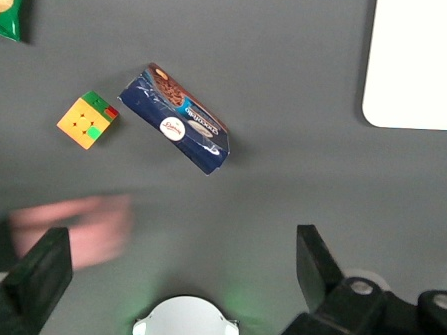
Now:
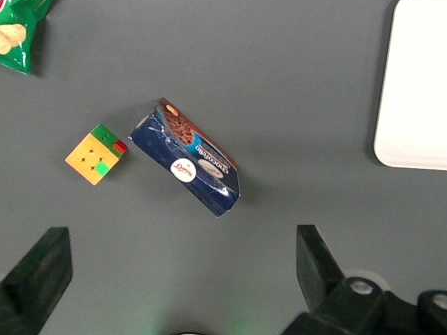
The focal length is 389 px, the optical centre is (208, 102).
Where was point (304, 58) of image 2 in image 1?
[292, 20]
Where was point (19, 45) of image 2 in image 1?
[7, 10]
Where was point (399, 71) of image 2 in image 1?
[386, 32]
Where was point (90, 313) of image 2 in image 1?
[87, 277]
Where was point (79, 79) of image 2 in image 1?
[68, 45]
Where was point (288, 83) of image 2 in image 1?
[276, 45]
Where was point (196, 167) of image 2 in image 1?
[185, 126]
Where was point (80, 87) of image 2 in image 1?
[70, 53]
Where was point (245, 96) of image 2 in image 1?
[234, 59]
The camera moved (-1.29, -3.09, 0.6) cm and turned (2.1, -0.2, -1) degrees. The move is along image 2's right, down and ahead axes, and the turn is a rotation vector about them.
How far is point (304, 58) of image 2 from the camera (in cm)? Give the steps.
Match in image 1: (292, 20)
Lens distortion: small
With the camera's turn undone = (292, 20) rotated by (-2.1, 0.2, 1) degrees = (294, 36)
Disparity in y = 36 - 58 = -22 px
Pixels from centre = 36 - 102 = -66 px
Depth = (focal length * move down - pixels from centre * move ahead) / disparity = (389 * (-3.09) - (-66) * 0.6) / (-22) = (-1202.01 - (-39.6)) / (-22) = -1162.41 / (-22) = 52.8 cm
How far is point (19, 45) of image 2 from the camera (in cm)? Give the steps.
Match in image 1: (7, 10)
Lens distortion: small
With the camera's turn undone = (7, 10) rotated by (-2.1, 0.2, 1) degrees = (12, 22)
Disparity in y = 22 - 45 = -23 px
Pixels from centre = 22 - 102 = -80 px
Depth = (focal length * move down - pixels from centre * move ahead) / disparity = (389 * (-3.09) - (-80) * 0.6) / (-23) = (-1202.01 - (-48)) / (-23) = -1154.01 / (-23) = 50.2 cm
